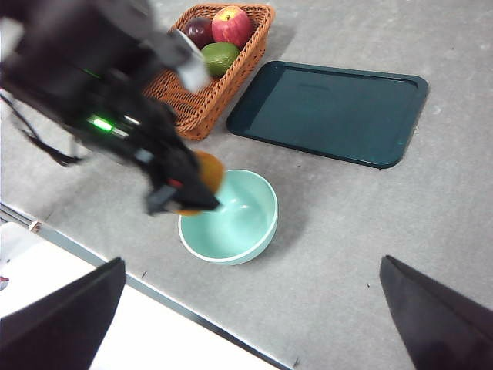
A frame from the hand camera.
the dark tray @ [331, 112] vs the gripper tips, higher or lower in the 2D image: higher
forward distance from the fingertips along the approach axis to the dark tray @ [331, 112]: 407mm
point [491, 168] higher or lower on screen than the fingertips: higher
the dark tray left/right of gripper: right
